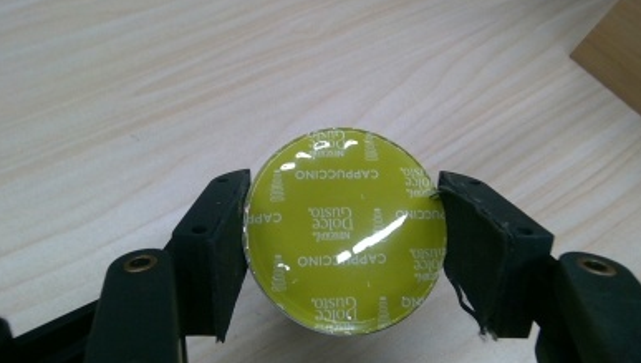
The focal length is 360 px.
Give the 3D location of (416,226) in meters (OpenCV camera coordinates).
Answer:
(0.023, 0.011, 0.085)

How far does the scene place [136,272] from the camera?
64mm

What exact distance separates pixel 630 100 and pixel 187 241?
24.0cm

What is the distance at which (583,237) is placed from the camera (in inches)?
6.31

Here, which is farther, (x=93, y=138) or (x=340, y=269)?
(x=93, y=138)

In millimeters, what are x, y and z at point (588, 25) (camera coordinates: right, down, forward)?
(171, -99, 230)

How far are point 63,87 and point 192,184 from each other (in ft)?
0.307

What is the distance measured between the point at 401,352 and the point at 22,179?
0.581ft

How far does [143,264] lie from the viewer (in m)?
0.068

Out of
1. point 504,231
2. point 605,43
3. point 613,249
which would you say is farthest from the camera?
point 605,43

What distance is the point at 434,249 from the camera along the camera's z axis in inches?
3.33

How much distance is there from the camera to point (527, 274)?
0.071 m

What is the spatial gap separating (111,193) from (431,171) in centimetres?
14.6

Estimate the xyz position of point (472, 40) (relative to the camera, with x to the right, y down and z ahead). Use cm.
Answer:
(9.2, -8.5, 21.7)

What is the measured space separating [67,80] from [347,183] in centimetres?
17.9

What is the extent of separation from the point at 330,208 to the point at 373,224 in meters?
0.011

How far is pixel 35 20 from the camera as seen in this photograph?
20.4 cm

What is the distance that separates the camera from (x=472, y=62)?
208mm

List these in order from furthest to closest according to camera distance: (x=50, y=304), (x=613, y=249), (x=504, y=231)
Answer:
(x=613, y=249), (x=50, y=304), (x=504, y=231)

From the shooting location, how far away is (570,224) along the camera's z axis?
0.535 ft

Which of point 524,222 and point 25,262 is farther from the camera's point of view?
point 25,262

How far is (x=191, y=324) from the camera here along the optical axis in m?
0.072

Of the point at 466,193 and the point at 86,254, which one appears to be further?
the point at 86,254
